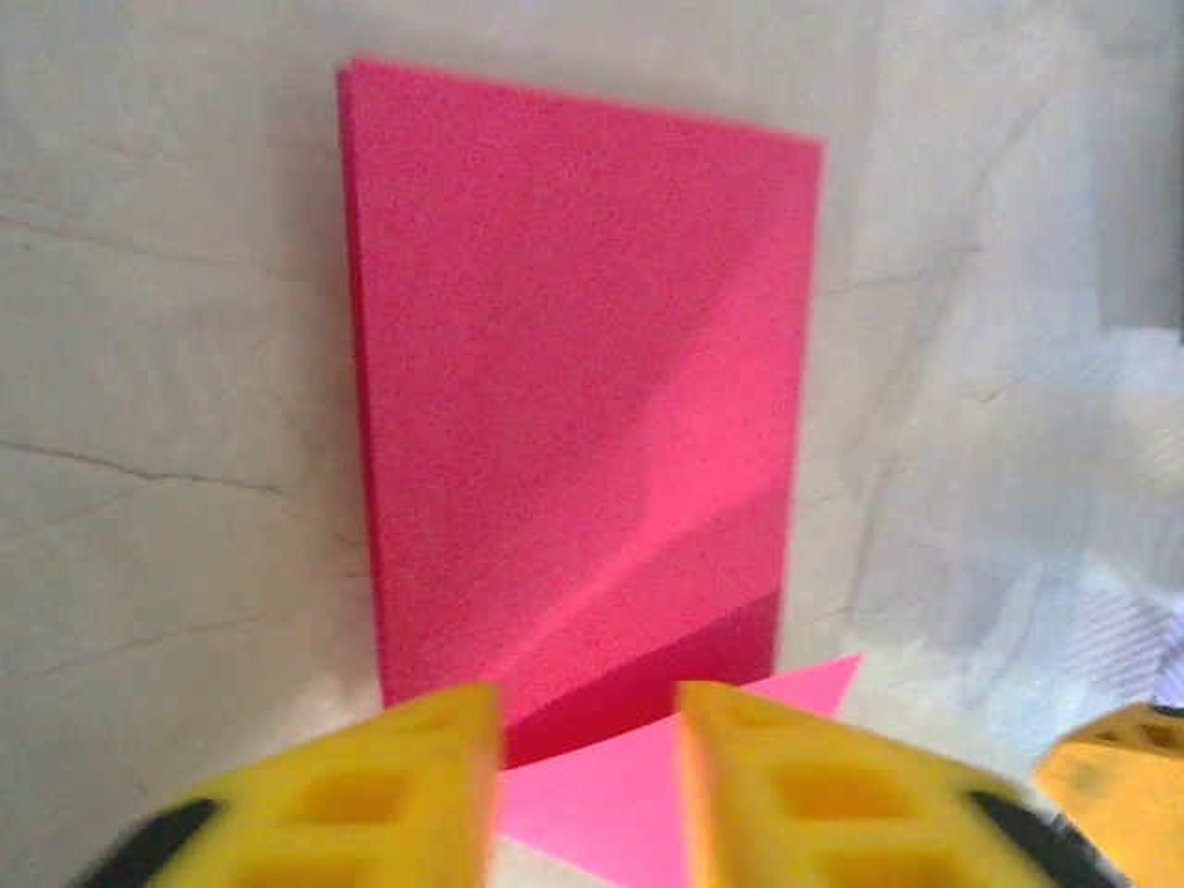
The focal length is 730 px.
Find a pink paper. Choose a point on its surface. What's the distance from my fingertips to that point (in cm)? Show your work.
Where the fingertips would meet: at (587, 721), depth ≈ 9.3 cm
Pink paper: at (581, 272), depth ≈ 10.8 cm
Forward = object depth − fingertip depth = 10.8 − 9.3 = 1.5 cm
Right of the fingertips ≈ -0.1 cm
Down from the fingertips ≈ -6.1 cm
Straight-line distance = √(forward² + right² + down²) = √(1.5² + (-0.1)² + (-6.1)²) = 6.3 cm
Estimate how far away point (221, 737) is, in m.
0.091
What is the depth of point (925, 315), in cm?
20.2
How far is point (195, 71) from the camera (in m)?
0.078
